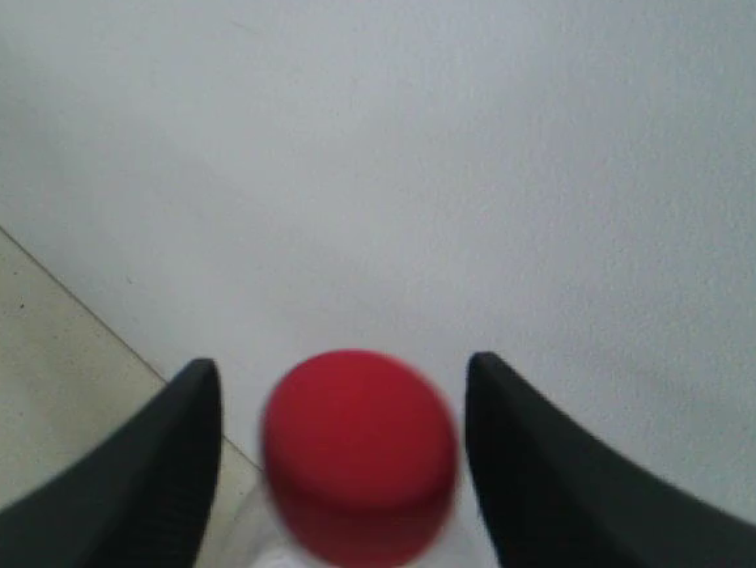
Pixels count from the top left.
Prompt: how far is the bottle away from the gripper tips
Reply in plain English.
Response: The gap is 2.0 cm.

